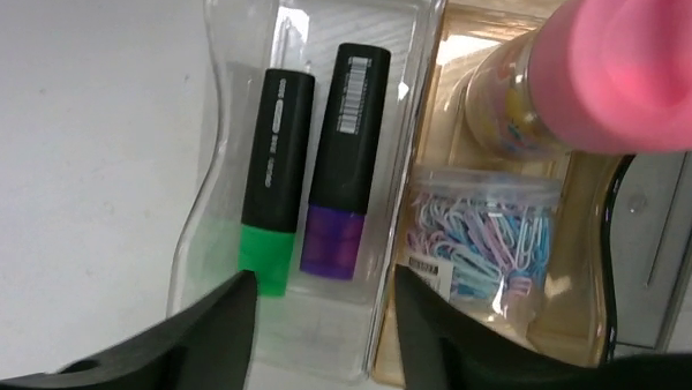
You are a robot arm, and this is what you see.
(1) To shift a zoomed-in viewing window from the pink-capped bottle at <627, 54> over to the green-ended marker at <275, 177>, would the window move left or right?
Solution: left
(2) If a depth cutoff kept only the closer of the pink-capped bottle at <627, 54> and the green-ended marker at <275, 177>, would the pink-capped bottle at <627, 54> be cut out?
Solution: no
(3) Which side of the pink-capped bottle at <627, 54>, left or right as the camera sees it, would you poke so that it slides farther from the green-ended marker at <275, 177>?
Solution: left
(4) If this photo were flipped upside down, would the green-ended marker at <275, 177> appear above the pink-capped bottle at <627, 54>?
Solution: yes
